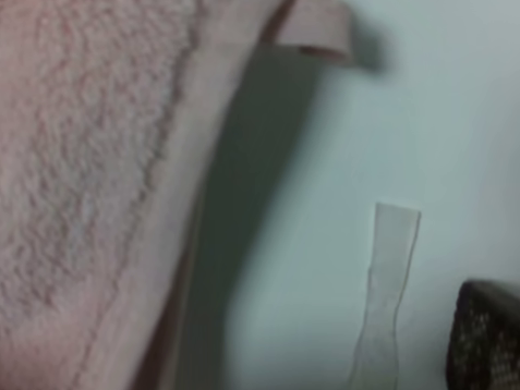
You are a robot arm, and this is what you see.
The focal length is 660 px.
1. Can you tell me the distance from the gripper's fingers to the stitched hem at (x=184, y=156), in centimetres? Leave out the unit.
5
